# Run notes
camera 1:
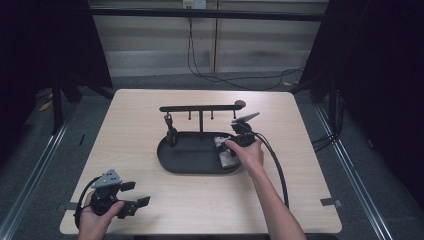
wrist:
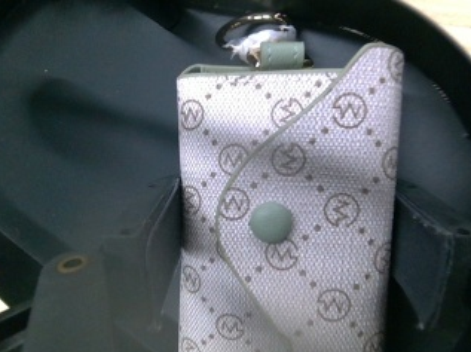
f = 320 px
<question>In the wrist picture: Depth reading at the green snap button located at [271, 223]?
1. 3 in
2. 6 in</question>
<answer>1</answer>
